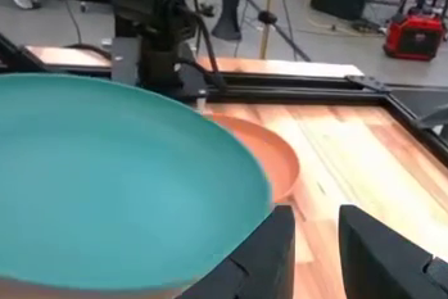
How far does the teal plate at (60, 179) sit to either side of the jaws? Answer in metres. Return JSON. Use signs: + is right. -> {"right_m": -0.167}
In this wrist-cam shot, is the orange plate at (272, 150) right of the fingers? Return JSON. -> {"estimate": false}
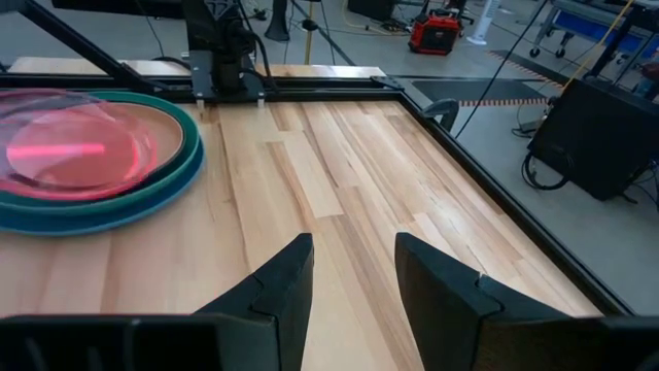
How far does the teal plate at (22, 204) sit to either side of the jaws? Answer in metres. Return JSON. Count right as positive. -> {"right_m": -0.317}
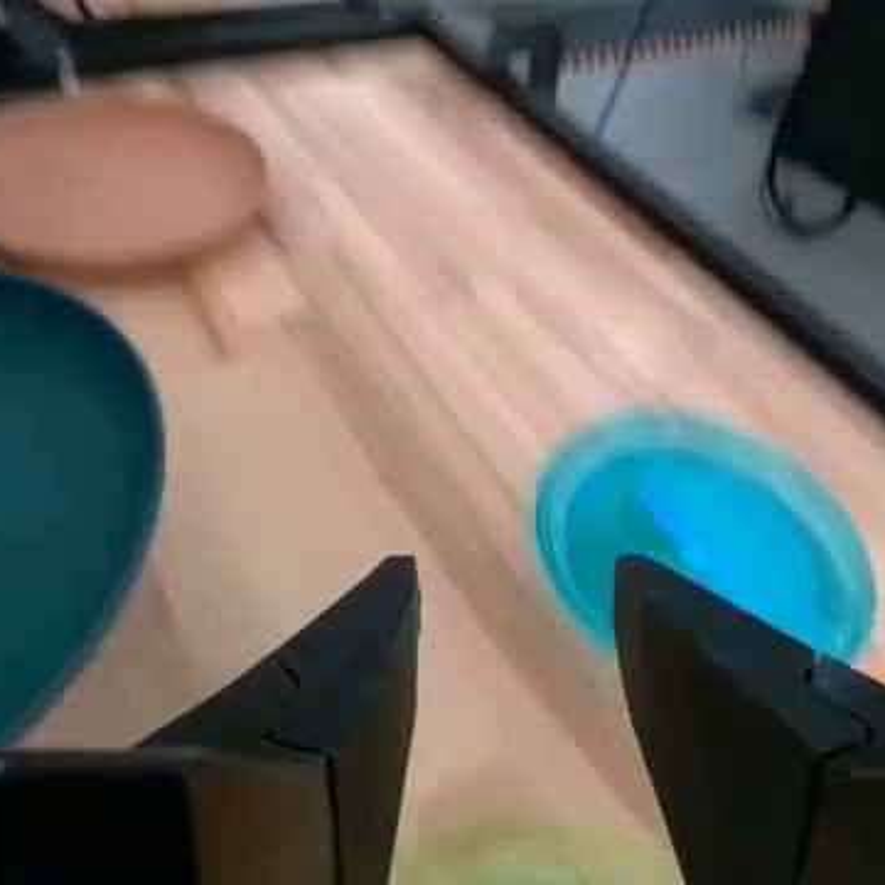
How far does the teal plate at (667, 490) sit to either side of the jaws? Answer in metres. Return JSON. Positive means right. -> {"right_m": 0.096}
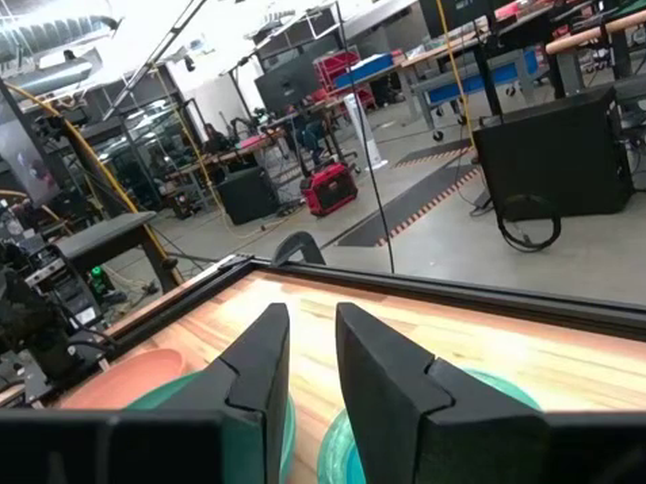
How far does the teal plate at (340, 454) sit to either side of the jaws? Answer in metres. Return JSON. Use signs: + is right. -> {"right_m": 0.037}
